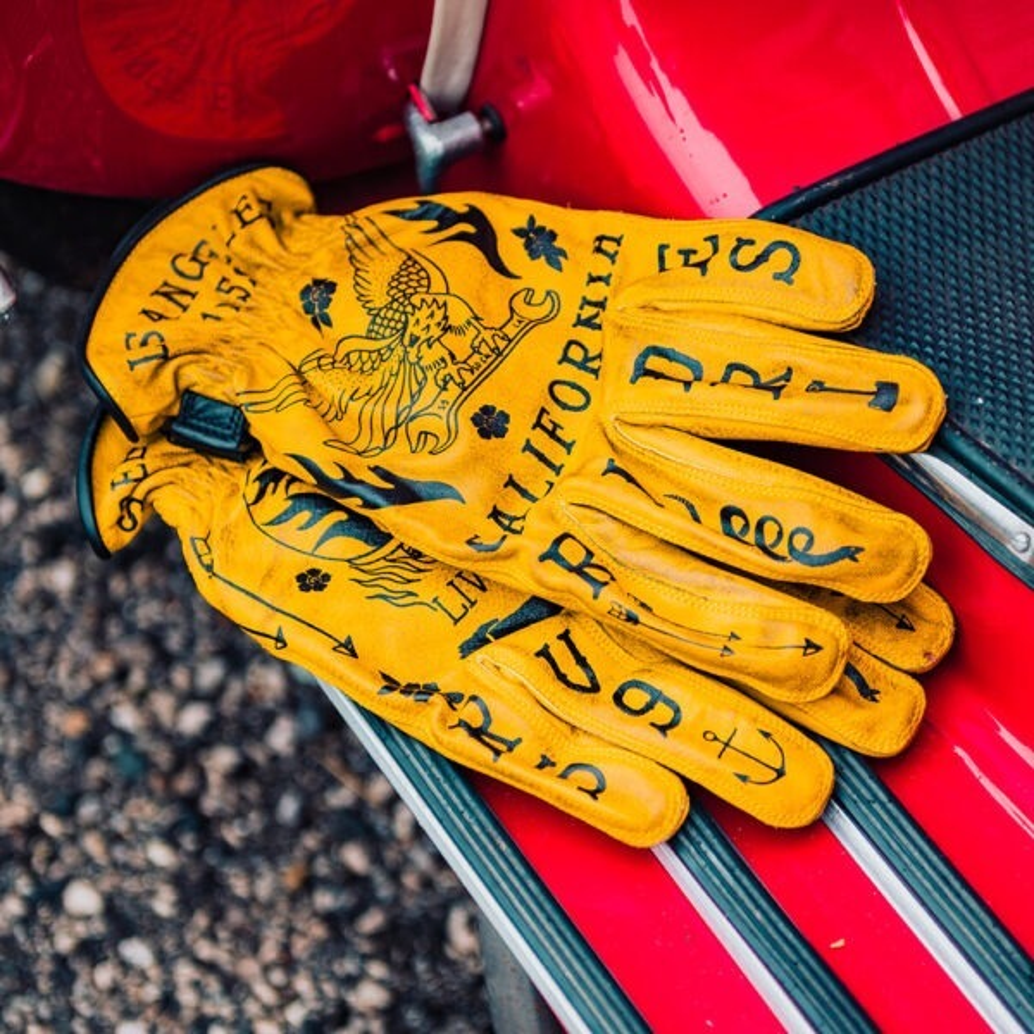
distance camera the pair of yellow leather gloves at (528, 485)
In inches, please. 24.8 in
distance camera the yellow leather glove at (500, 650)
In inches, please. 24.3 in
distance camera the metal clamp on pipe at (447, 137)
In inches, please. 27.4 in
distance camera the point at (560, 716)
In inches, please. 24.0 in
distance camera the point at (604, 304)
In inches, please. 25.5 in
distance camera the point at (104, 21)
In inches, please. 25.3 in
